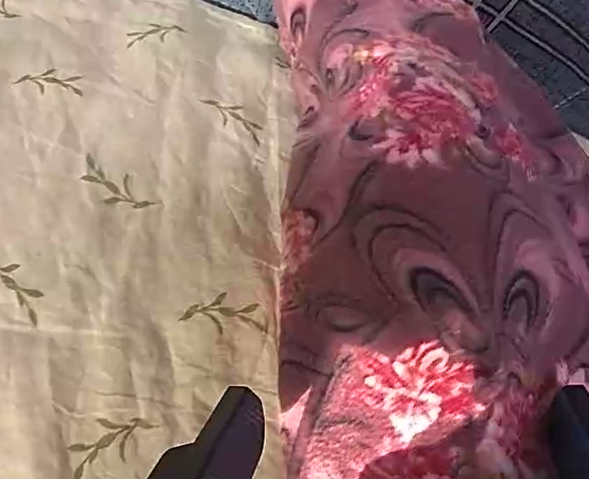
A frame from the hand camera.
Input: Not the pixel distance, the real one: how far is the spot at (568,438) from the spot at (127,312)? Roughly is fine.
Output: 12cm
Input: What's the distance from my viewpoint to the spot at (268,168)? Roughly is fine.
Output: 20cm
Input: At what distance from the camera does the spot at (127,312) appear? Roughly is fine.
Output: 15cm
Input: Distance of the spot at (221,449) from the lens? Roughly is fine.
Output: 9cm
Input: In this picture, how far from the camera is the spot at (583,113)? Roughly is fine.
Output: 27cm
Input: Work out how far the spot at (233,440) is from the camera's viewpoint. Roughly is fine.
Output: 10cm
